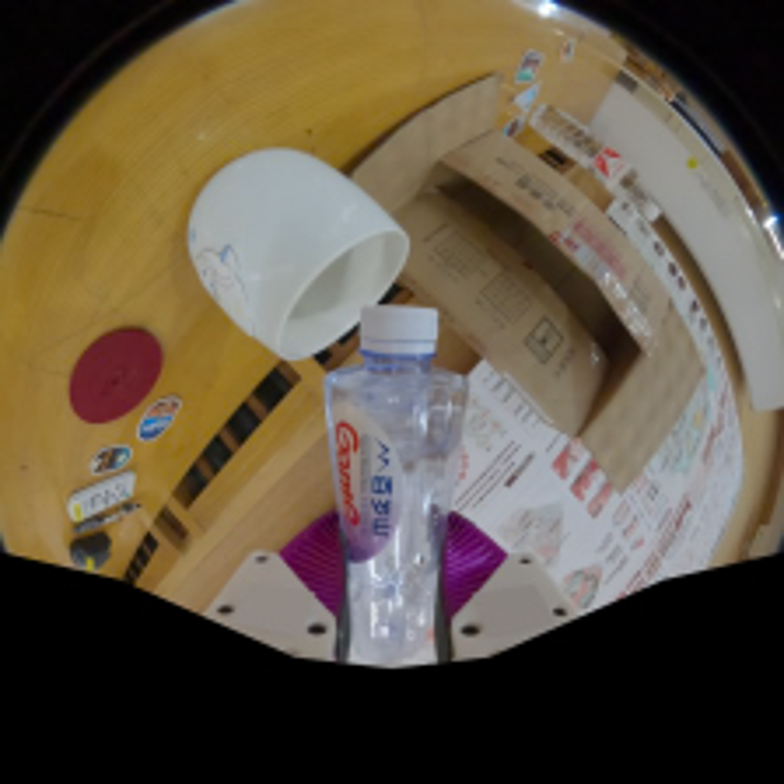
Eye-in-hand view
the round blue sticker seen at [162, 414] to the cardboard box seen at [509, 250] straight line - 39.4 centimeters
